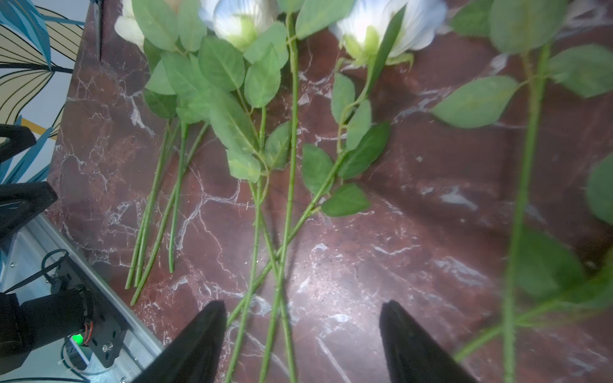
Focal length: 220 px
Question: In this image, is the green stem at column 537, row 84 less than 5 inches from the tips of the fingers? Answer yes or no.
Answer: no

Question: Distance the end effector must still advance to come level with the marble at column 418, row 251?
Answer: approx. 8.0 centimetres

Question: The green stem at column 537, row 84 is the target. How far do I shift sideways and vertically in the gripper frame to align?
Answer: 16.1 centimetres to the right; 8.2 centimetres up

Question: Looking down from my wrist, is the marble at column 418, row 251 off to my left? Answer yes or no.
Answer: no

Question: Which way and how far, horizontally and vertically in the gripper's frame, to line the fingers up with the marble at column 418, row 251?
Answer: 9.9 centimetres to the right; 4.0 centimetres down

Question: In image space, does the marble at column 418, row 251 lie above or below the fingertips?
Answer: above

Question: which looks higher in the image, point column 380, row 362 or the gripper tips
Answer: the gripper tips

